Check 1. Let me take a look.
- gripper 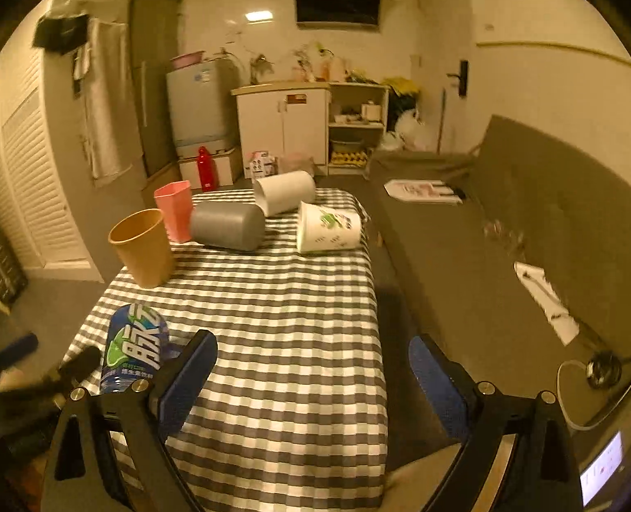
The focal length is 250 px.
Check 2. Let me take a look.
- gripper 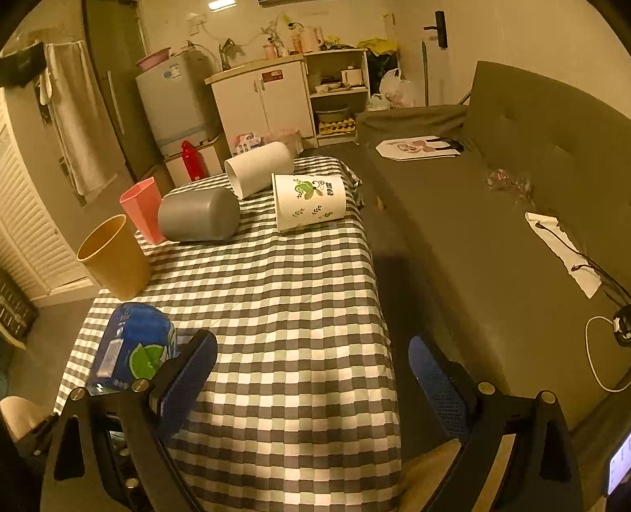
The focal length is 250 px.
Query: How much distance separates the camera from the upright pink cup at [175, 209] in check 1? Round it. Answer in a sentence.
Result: I'd estimate 35 cm.
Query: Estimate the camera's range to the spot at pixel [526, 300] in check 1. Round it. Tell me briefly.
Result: Estimated at 52 cm.
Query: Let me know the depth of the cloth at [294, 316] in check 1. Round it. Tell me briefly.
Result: 27 cm or so.
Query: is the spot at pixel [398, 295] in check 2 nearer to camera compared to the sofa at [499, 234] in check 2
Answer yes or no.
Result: No.
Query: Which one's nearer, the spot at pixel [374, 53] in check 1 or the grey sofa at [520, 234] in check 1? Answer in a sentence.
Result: The grey sofa at [520, 234] in check 1 is closer to the camera.
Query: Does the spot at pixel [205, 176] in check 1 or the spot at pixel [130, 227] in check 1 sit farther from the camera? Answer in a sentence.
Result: The spot at pixel [205, 176] in check 1 is deeper.
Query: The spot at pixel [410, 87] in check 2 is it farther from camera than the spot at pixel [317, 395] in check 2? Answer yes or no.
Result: Yes.
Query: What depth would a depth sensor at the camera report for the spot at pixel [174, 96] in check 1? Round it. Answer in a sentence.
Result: The spot at pixel [174, 96] in check 1 sits about 146 cm away.
